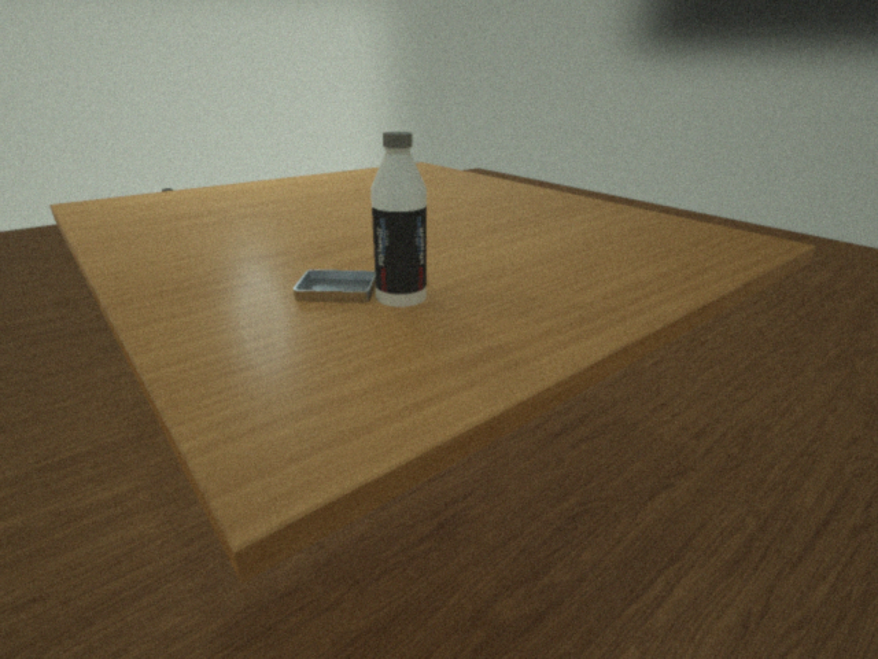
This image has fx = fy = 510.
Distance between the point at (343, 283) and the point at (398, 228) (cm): 13.2
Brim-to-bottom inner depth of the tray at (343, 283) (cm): 1.2
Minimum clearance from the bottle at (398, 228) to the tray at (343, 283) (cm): 0.5
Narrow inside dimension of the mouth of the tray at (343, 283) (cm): 6.4
